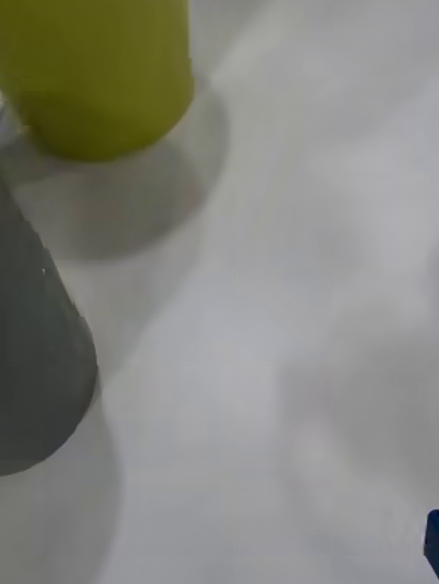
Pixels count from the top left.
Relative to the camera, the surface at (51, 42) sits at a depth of 39.6 cm.
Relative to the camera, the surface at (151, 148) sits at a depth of 51.9 cm.
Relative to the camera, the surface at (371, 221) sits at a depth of 46.1 cm.
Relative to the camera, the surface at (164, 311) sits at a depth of 44.9 cm.
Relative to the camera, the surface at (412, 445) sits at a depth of 38.3 cm.
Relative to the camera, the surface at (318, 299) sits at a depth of 43.8 cm.
